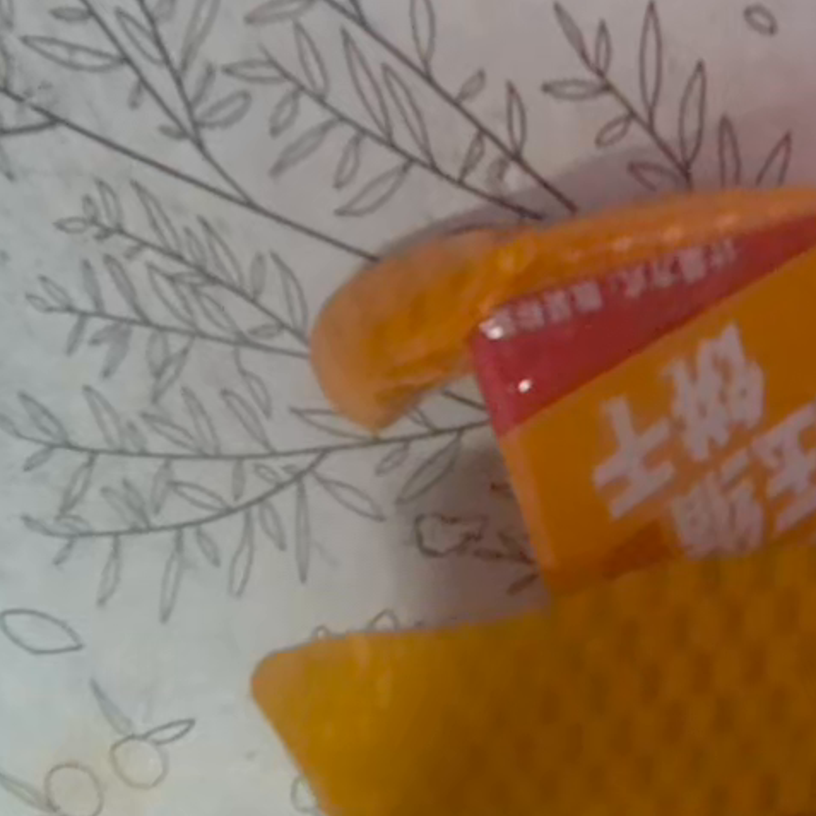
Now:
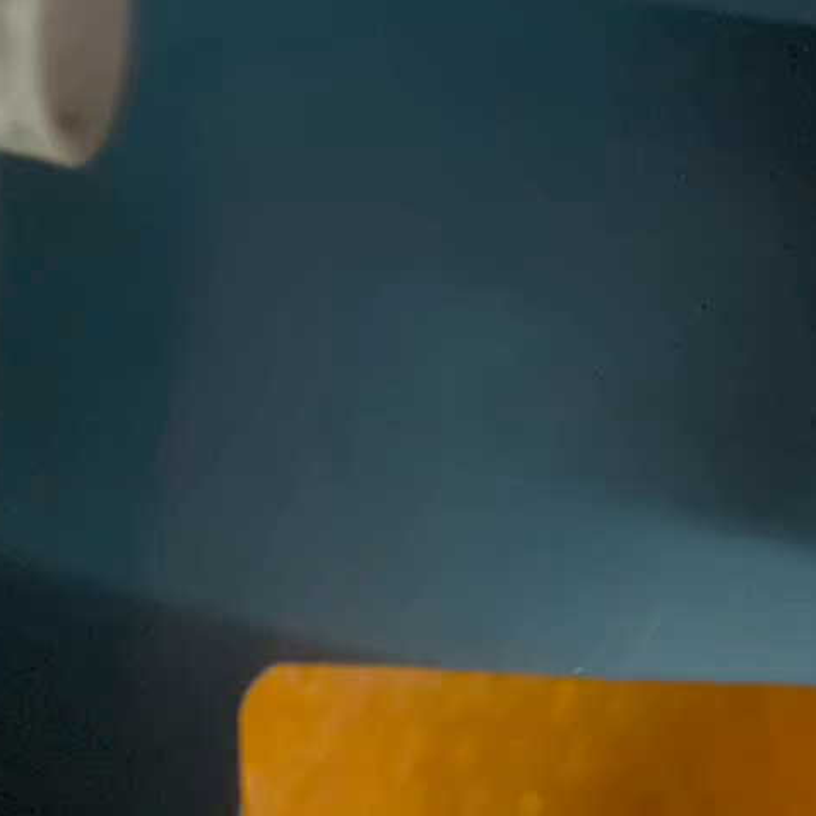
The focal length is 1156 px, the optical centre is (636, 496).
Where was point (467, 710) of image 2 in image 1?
moved
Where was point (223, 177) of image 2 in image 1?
out of view
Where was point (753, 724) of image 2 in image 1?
moved
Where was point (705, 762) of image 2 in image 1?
moved
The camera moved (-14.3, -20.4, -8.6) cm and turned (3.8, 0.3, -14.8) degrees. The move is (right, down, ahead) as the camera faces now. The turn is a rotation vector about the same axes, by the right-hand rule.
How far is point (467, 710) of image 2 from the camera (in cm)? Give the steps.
In image 1: it moved, so can't triangulate
Estimated depth ≈ 7.5 cm
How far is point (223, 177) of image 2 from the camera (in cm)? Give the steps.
In image 1: out of view, so can't triangulate
Estimated depth ≈ 18.6 cm
